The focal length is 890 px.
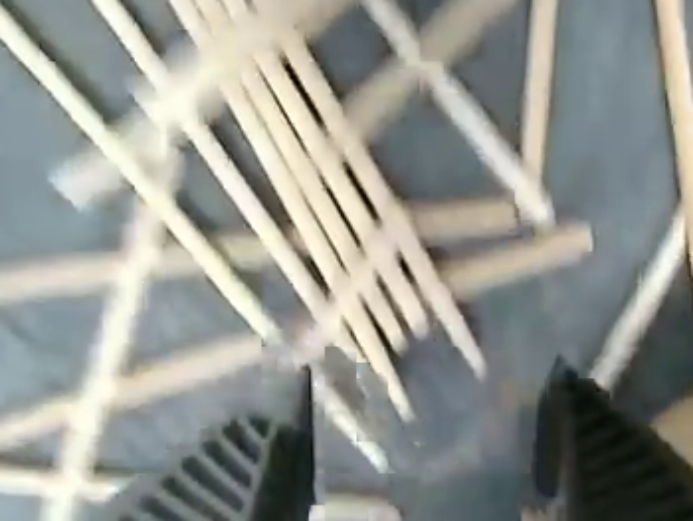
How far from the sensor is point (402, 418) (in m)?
0.242

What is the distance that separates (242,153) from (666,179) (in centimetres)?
10.9

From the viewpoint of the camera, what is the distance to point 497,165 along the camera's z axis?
0.739 ft

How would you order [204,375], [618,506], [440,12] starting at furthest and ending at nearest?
[204,375] > [440,12] > [618,506]

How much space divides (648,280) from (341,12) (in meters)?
0.104

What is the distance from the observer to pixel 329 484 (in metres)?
0.249

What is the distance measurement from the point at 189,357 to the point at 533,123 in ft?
0.364

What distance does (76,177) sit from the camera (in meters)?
0.241

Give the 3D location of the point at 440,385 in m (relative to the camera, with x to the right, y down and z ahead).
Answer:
(0.025, 0.034, 0.241)

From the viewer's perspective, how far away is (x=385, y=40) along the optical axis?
0.225 metres

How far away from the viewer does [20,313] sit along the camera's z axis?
0.250 m

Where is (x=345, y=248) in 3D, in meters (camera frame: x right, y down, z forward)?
(0.000, -0.003, 0.231)

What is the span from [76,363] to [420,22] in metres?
0.131

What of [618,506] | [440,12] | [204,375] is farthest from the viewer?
[204,375]

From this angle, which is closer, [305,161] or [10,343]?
[305,161]

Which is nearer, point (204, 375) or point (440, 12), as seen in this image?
point (440, 12)

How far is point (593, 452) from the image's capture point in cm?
11.2

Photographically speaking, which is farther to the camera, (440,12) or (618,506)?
(440,12)

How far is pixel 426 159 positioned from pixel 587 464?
0.431ft

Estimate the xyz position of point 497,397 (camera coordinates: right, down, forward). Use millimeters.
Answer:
(41, 37, 240)

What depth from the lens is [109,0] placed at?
229 millimetres

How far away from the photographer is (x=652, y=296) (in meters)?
0.228
